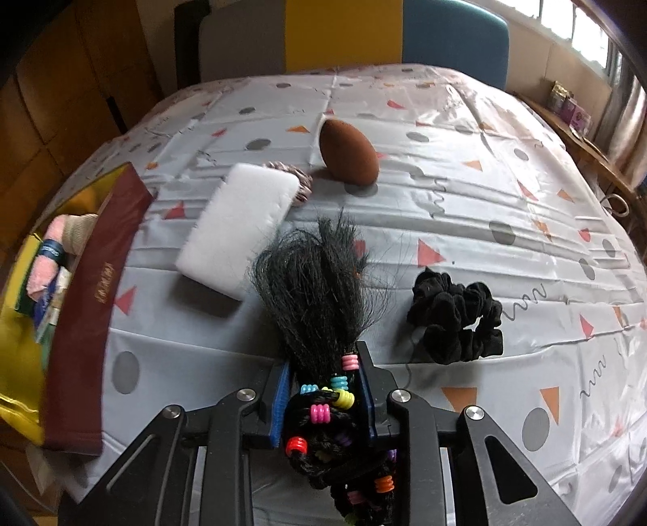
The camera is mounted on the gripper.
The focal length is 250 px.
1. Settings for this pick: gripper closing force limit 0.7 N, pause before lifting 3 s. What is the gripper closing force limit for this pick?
The gripper closing force limit is 0.7 N.
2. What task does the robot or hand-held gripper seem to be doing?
It seems to be picking up or moving a black hair piece decorated with colourful beads on a bed.
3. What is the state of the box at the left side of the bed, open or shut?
Open, with items inside
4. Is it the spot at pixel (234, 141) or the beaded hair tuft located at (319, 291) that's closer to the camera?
The beaded hair tuft located at (319, 291).
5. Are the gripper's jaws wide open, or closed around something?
Closed around something
